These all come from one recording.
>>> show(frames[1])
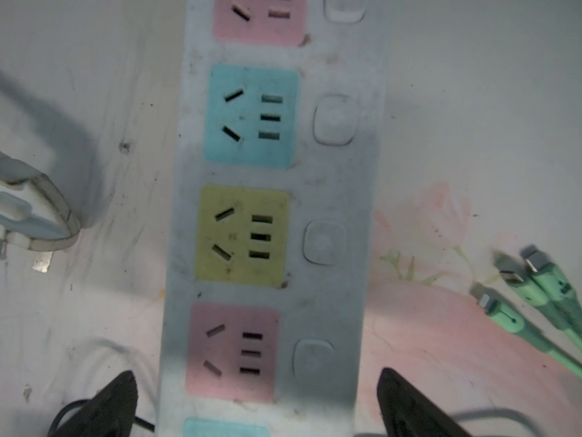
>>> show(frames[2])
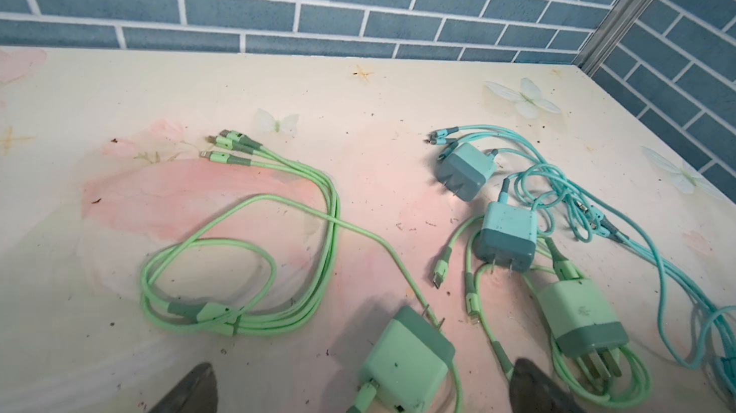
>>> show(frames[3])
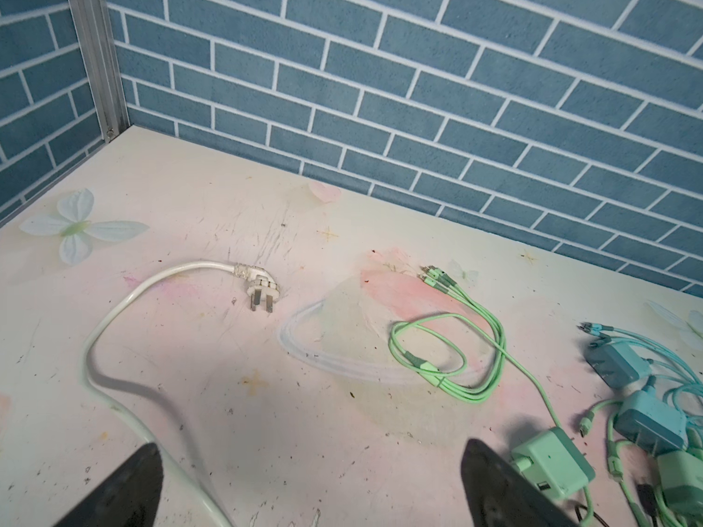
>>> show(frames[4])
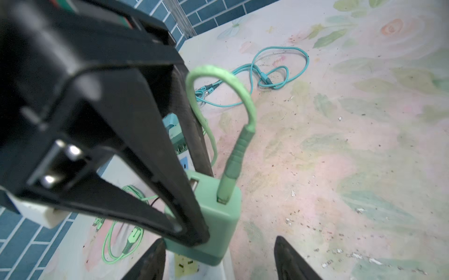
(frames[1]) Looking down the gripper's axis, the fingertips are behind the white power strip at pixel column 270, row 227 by 0.020 metres.
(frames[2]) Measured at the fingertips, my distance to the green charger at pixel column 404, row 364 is 0.113 metres.
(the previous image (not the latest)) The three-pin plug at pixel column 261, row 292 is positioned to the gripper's left.
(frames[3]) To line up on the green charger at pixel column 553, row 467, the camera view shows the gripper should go down.
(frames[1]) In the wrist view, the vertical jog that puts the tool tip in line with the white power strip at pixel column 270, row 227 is 0.051 metres up.
